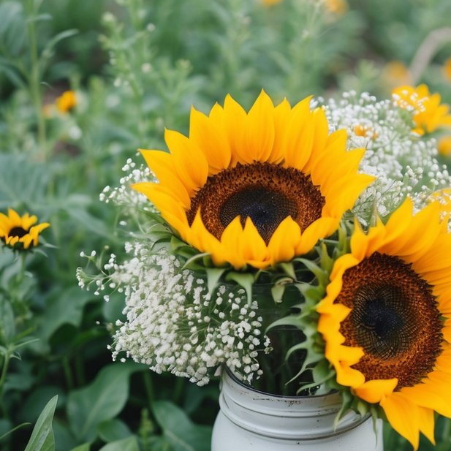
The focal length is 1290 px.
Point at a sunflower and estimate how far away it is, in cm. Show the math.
Pixel: (413, 318)
Opposite edges: (408, 199), (417, 446)
Size in pixels = √((417 - 408)² + (446 - 199)²) = 247 px
Physical size ≈ 14.9 cm
Distance = focal length × physical size / size in pixels = 1290 × 14.9 / 247 = 77.8 cm
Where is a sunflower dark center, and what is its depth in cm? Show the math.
Pixel: (391, 319)
Opposite edges: (370, 256), (412, 384)
Size in pixels = √((412 - 370)² + (384 - 256)²) = 135 px
Physical size ≈ 8.2 cm
Distance = focal length × physical size / size in pixels = 1290 × 8.2 / 135 = 78.4 cm
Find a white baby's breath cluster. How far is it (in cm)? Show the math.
Pixel: (182, 318)
Opposite edges: (104, 268), (259, 369)
Size in pixels = √((259 - 104)² + (369 - 268)²) = 185 px
Physical size ≈ 11.4 cm
Distance = focal length × physical size / size in pixels = 1290 × 11.4 / 185 = 79.5 cm
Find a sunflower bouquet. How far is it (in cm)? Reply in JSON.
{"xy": [311, 256], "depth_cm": 77.9}
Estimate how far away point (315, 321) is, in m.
0.74
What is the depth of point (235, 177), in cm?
81.8
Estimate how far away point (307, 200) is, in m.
0.81
